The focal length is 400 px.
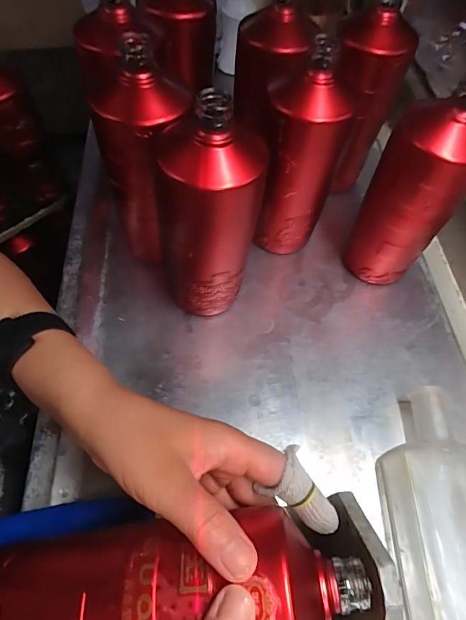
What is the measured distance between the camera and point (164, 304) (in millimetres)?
426

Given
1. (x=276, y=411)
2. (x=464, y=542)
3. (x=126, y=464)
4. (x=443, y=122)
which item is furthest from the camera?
(x=276, y=411)

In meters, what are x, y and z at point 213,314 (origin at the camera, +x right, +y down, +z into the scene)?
(-0.021, 0.005, 0.422)

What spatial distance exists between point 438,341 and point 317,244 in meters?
0.174

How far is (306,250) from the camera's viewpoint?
1.573ft

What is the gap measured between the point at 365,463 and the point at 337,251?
0.241 meters

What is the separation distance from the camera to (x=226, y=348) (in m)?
0.408

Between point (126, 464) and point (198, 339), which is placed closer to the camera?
point (126, 464)

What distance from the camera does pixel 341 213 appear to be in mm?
534

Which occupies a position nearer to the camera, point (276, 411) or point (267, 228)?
point (276, 411)

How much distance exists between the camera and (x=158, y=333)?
40.8cm

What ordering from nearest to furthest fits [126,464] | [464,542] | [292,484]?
[126,464] < [292,484] < [464,542]

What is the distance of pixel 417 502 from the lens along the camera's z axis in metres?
0.309

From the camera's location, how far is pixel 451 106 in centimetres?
31.4

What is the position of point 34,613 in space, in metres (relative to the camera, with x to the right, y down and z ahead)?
(-0.106, 0.162, 0.215)

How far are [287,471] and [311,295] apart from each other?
0.789ft

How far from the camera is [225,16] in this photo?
584 millimetres

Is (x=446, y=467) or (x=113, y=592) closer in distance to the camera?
(x=113, y=592)

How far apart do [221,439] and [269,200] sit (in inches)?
9.83

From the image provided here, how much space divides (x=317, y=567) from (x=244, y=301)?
0.265 metres

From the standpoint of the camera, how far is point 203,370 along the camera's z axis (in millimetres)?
393

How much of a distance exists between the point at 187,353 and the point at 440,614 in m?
0.275

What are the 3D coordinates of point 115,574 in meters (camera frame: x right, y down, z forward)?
(-0.064, 0.144, 0.221)
